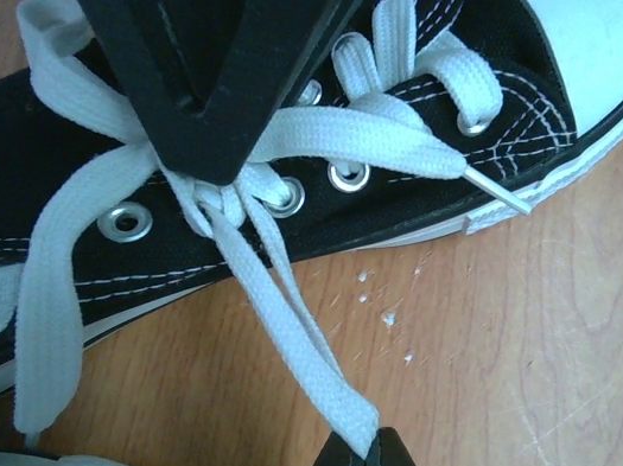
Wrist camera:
Input: I'm curious how wide the metal eyelet located at 127,222 is. Use mm. No need to be exact.
Output: The metal eyelet located at 127,222 measures 11 millimeters across.
Input: What's the distance from my viewpoint to the metal eyelet located at 127,222? Use mm. No need to be exact.
Output: The camera is separated from the metal eyelet located at 127,222 by 109 millimeters.
